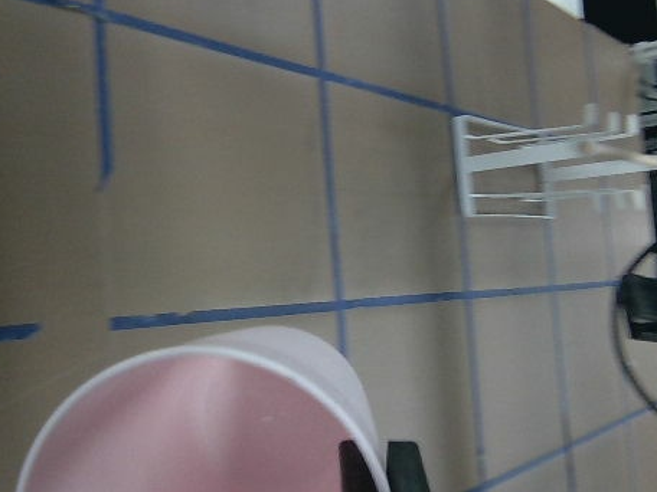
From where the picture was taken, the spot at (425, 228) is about 569 millimeters away.
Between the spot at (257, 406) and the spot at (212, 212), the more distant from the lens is the spot at (212, 212).
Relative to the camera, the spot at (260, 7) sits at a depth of 488 millimeters.
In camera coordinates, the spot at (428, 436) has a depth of 560 millimeters.
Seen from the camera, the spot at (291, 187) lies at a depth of 494 millimeters.
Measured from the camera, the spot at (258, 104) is 483 millimeters away.
